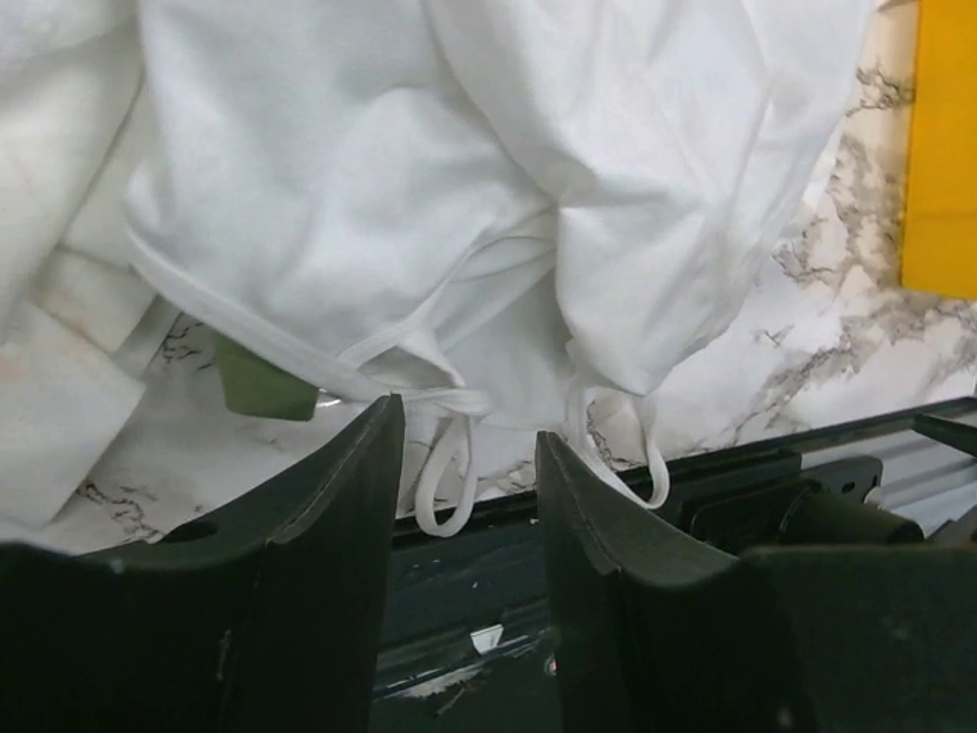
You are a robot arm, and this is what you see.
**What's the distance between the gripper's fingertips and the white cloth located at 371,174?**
Around 2.8 inches.

